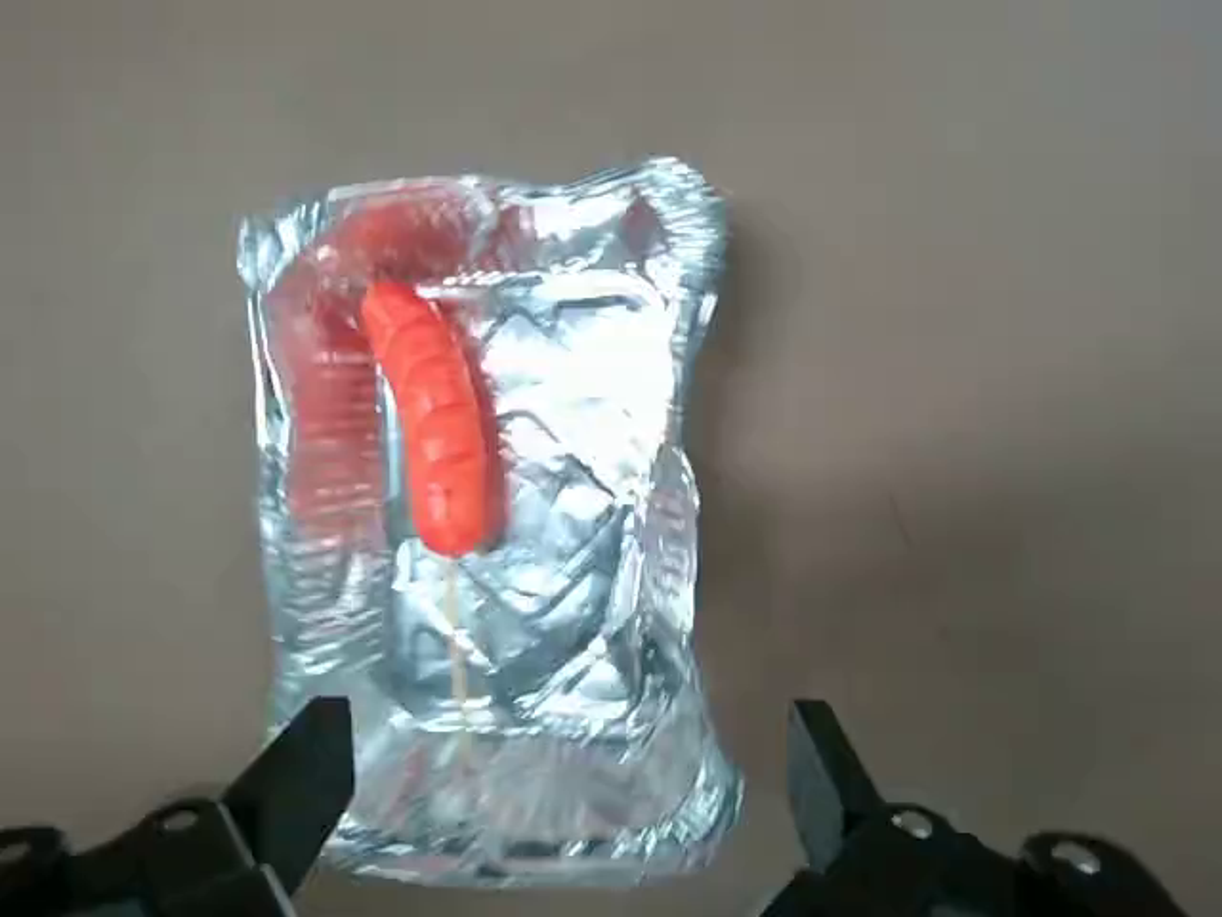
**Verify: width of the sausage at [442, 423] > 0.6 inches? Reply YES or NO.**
YES

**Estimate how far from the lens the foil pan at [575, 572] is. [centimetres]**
26.6 centimetres

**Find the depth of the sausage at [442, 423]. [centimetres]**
26.3 centimetres

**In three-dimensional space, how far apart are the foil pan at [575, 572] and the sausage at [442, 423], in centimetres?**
7.1 centimetres

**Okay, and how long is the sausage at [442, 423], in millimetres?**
97 millimetres

